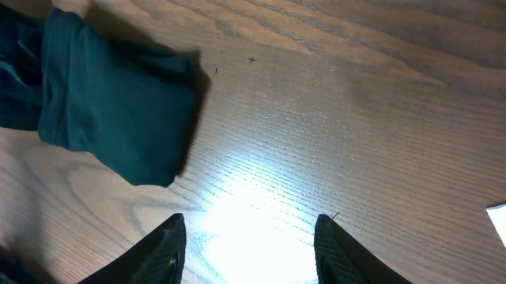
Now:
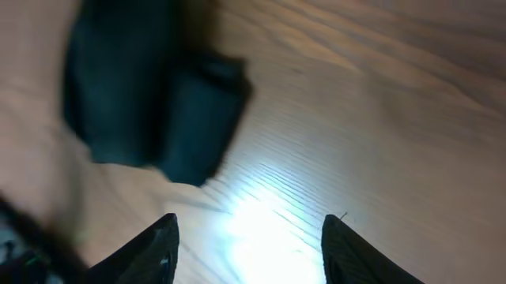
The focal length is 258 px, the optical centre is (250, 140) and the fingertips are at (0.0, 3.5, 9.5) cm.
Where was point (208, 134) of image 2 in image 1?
[168, 132]
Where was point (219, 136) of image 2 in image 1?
[180, 132]
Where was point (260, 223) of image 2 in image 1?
[234, 217]
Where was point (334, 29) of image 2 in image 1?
[282, 14]
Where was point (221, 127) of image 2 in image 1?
[181, 123]
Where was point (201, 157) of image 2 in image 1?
[164, 156]
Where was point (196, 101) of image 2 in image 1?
[150, 99]
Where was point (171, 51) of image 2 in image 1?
[115, 49]
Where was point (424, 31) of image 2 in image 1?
[368, 9]
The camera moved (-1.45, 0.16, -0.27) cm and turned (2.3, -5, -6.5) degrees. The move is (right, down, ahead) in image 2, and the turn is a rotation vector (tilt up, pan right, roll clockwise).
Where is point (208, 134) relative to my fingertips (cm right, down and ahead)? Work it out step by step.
Match in image 1: (168, 132)
Lens distortion: small
Without the rotation = (168, 132) rotated by (-2.3, 5, 6.5) degrees = (193, 135)
Disparity in x = 193 − 208 = -15 px
Pixels from centre = 193 − 250 = -57 px
Depth = (focal length × move right − pixels from centre × move ahead) / disparity = (258 × (-1.45) − (-57) × (-0.27)) / (-15) = (-374.1 − 15.39) / (-15) = -389.49 / (-15) = 26.0 cm
Right of the camera = (x − centre x) × depth / focal length = (208 − 250) × 26.0 / 258 = -4.2 cm
Down from the camera = (y − centre y) × depth / focal length = (134 − 140) × 26.0 / 258 = -0.6 cm
From the fingertips = (right, down, depth) − fingertips = (-4.2, -0.6, 26.0) − (0.0, 3.5, 9.5) = (-4.2, -4.1, 16.5) cm
Would closing now pinch that exact spot? no
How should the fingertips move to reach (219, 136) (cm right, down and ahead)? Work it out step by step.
Match in image 1: (180, 132)
Lens distortion: small
Without the rotation = (180, 132) rotated by (-2.3, 5, 6.5) degrees = (204, 136)
Disparity in x = 204 − 219 = -15 px
Pixels from centre = 204 − 250 = -46 px
Depth = (focal length × move right − pixels from centre × move ahead) / disparity = (258 × (-1.45) − (-46) × (-0.27)) / (-15) = (-374.1 − 12.42) / (-15) = -386.52 / (-15) = 25.8 cm
Right of the camera = (x − centre x) × depth / focal length = (219 − 250) × 25.8 / 258 = -3.1 cm
Down from the camera = (y − centre y) × depth / focal length = (136 − 140) × 25.8 / 258 = -0.4 cm
From the fingertips = (right, down, depth) − fingertips = (-3.1, -0.4, 25.8) − (0.0, 3.5, 9.5) = (-3.1, -3.9, 16.3) cm
Would closing now pinch that exact spot? no
